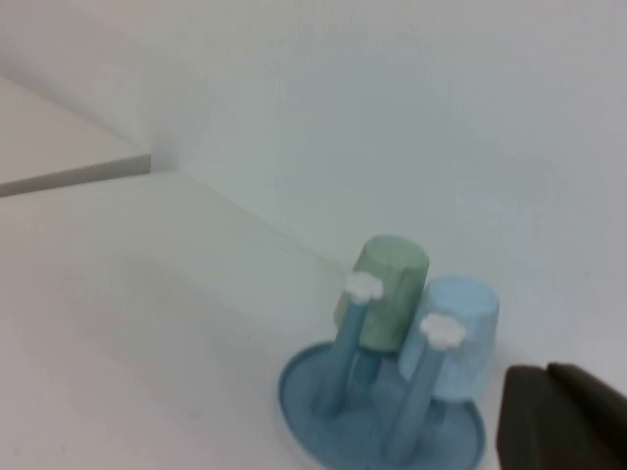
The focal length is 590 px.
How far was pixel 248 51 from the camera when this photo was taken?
0.69 meters

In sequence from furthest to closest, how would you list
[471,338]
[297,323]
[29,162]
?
1. [29,162]
2. [297,323]
3. [471,338]

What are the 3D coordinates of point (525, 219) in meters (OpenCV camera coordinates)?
(0.199, -0.020, 0.540)

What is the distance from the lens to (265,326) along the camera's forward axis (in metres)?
0.58

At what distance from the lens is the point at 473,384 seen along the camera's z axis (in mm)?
438

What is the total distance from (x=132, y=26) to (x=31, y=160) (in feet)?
0.74

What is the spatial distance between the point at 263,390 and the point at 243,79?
0.38 m

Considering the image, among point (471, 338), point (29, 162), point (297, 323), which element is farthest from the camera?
point (29, 162)

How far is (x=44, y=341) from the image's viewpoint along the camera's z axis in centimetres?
51.0

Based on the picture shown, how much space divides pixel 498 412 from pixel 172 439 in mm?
294

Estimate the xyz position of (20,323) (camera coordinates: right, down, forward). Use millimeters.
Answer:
(-250, 72, 524)

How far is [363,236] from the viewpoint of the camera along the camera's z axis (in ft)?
2.21

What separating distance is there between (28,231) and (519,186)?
507 millimetres

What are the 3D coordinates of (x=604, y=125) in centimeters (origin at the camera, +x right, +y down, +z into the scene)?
(23.5, -9.2, 47.0)

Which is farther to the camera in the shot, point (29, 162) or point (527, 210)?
point (29, 162)

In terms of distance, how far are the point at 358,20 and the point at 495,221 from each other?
0.781ft

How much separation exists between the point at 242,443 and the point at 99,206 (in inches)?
15.47

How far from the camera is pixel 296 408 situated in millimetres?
479

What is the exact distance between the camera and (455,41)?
0.53m

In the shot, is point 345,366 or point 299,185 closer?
point 345,366

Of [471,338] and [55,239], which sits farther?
[55,239]

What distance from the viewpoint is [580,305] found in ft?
1.74

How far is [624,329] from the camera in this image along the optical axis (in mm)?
509
